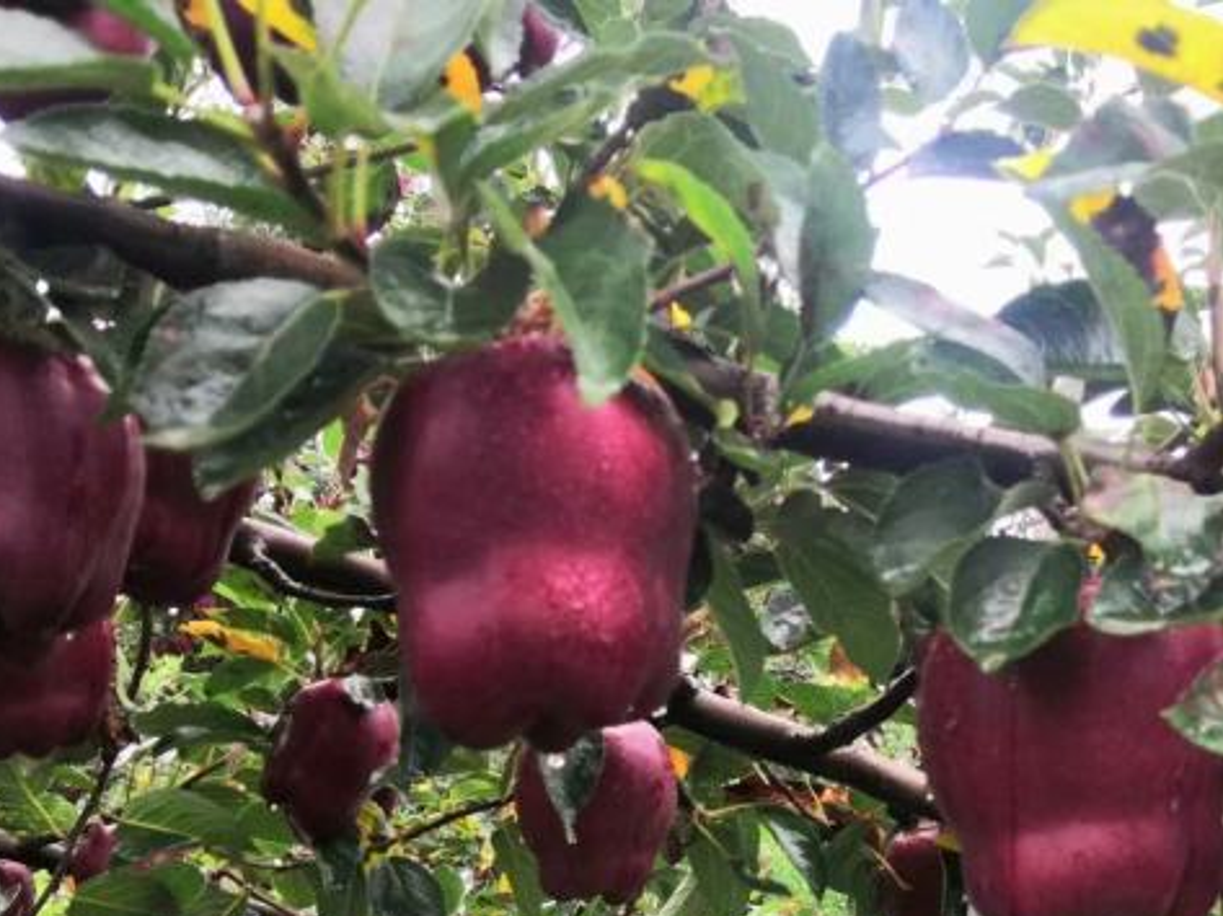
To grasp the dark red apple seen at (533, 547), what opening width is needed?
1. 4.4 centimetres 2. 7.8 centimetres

2.

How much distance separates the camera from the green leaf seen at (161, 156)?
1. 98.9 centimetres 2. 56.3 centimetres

2.

